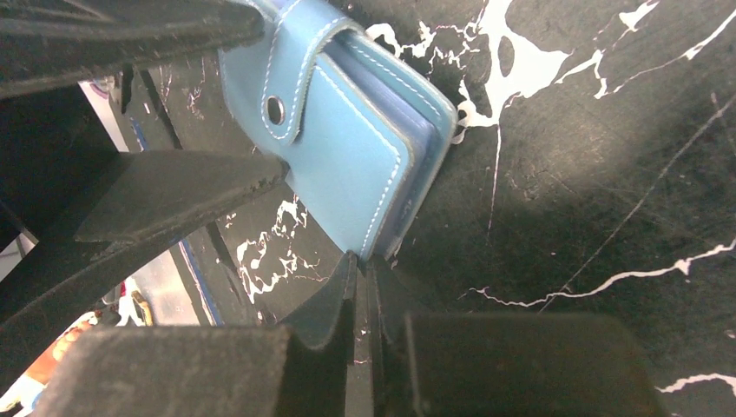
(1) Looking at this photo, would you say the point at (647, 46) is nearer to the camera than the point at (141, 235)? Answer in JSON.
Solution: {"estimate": true}
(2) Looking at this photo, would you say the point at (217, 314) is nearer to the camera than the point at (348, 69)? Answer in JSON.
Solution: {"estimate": false}
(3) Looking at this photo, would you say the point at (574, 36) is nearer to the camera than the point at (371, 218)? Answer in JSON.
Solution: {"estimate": true}
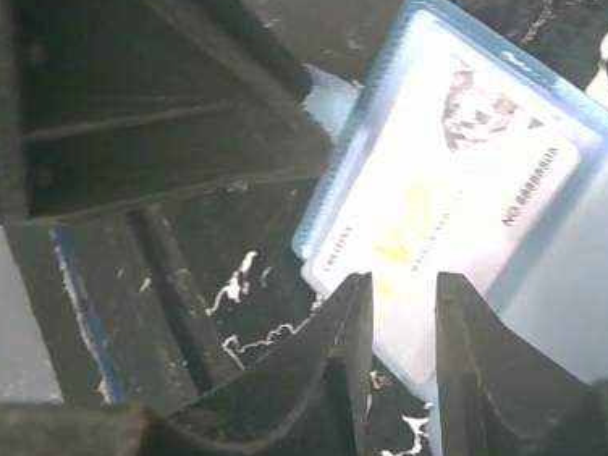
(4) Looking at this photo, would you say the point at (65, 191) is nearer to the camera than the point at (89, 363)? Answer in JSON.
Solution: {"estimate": true}
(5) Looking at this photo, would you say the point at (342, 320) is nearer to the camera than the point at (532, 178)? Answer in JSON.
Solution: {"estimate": true}
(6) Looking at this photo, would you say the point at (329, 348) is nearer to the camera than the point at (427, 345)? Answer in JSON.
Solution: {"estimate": true}
